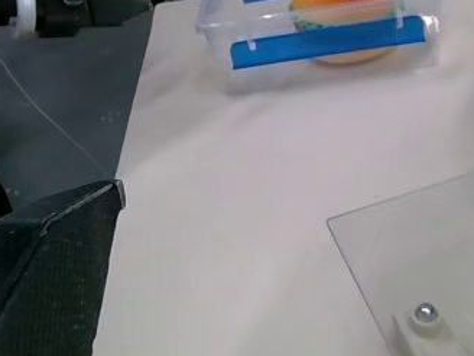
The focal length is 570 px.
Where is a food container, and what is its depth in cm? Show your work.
Pixel: (265, 47)
Endpoints: (203, 35), (440, 5)
Size in pixels = sqrt((440 - 203)**2 + (35 - 5)**2) = 239 px
Actual size ~ 18.3 cm
Depth = focal length * actual size / size in pixels = 570 * 18.3 / 239 = 43.6 cm
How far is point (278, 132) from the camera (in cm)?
42.4
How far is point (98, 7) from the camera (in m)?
0.425
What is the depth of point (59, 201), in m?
0.082
